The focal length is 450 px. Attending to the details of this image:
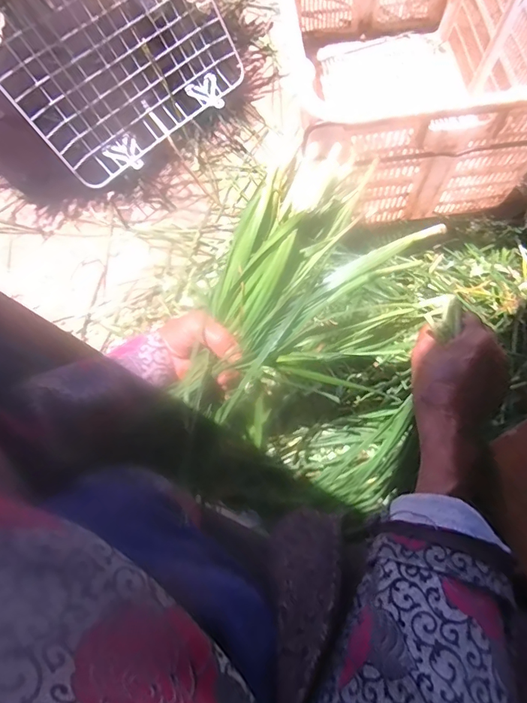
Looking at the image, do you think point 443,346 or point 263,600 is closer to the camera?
point 263,600

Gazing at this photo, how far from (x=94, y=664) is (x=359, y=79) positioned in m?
1.214

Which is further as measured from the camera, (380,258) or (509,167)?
(509,167)

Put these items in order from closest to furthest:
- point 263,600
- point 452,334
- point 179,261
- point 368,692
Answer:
point 368,692
point 263,600
point 452,334
point 179,261

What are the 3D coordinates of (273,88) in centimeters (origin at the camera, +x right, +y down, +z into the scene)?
(2.6, -68.3, 110.4)

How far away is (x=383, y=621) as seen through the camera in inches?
11.70

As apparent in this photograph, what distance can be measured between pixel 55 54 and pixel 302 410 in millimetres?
754

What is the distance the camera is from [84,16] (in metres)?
0.763

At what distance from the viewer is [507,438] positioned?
54.4 centimetres

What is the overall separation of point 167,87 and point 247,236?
0.670 metres

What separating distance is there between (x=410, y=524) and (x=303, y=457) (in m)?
0.295

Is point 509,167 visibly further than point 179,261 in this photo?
No

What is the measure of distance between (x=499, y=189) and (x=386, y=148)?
320 millimetres

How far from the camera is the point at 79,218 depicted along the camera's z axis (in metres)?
1.014

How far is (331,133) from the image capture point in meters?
0.628

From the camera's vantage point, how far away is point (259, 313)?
430mm

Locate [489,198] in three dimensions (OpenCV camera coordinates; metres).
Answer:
(0.469, -0.318, 0.874)

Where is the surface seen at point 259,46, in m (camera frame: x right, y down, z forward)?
(-0.011, -0.823, 1.142)

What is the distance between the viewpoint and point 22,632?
0.200 m

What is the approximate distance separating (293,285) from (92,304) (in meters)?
0.651

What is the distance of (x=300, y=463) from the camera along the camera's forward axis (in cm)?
61.6

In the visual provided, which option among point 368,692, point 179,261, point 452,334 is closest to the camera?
point 368,692

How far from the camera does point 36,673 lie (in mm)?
192
